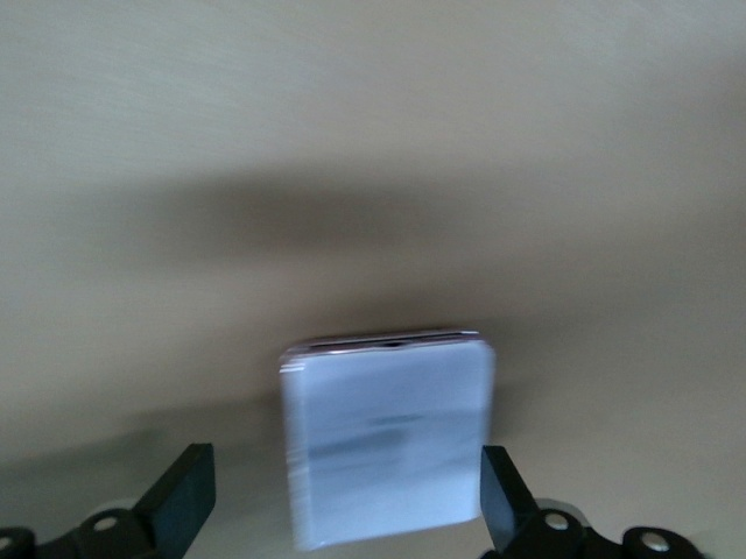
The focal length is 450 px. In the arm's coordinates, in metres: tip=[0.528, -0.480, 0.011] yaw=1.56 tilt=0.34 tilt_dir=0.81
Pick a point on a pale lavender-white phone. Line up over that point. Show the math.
Pale lavender-white phone: pixel (391, 448)
Spot straight below the gripper: (348, 455)
Gap right in the picture ≈ 0.015 m
Gap up in the picture ≈ 0.002 m
Picture right, in the arm's axes = (cos(yaw), sin(yaw)) = (cos(1.56), sin(1.56)) = (0.011, 1.000)
Picture up, in the arm's axes = (-sin(yaw), cos(yaw)) = (-1.000, 0.011)
Move = gap right × picture right + gap up × picture up = 0.015 × (0.011, 1.000) + 0.002 × (-1.000, 0.011) = (-0.002, 0.015) m
Target = tip + move = (0.528, -0.480) + (-0.002, 0.015) = (0.526, -0.465) m
Length of the move = √((-0.002)² + 0.015²) = 0.015 m
Lined up before moving (within 0.02 m)? 0.015 < 0.02, so yes
